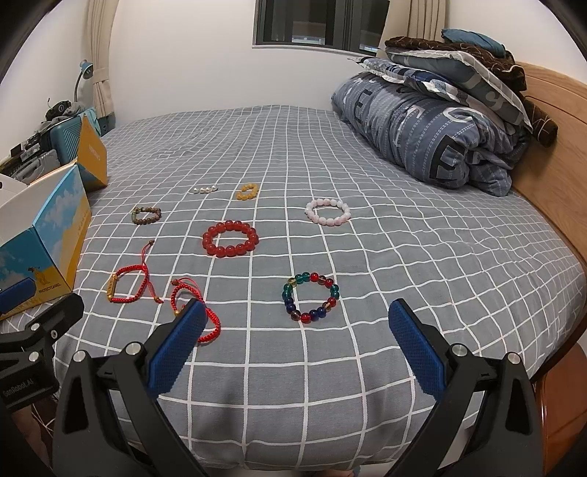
**For my depth test, please say which of the spot at pixel (446,123) and the spot at pixel (298,371) is the farther object. Reply in plain English.**
The spot at pixel (446,123), it's more distant.

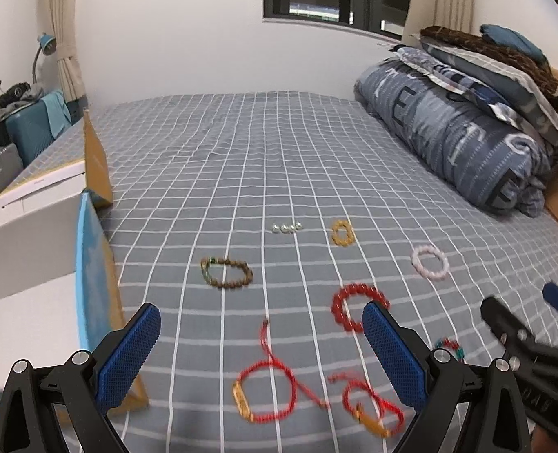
**For my depth test, please say which of the spot at pixel (242,339) and the spot at pixel (277,282) is the farther object. Reply in plain English.**
The spot at pixel (277,282), it's more distant.

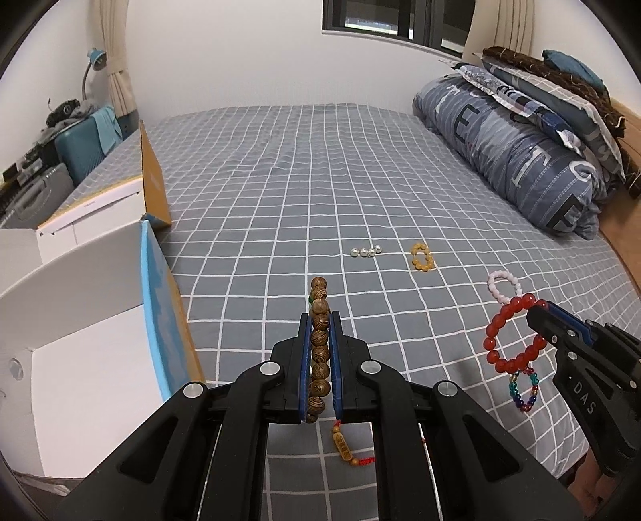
**For my depth test, please say which of the spot at pixel (303,111) and the spot at pixel (347,429) is the farther object. Reply in plain English.**
The spot at pixel (303,111), it's more distant.

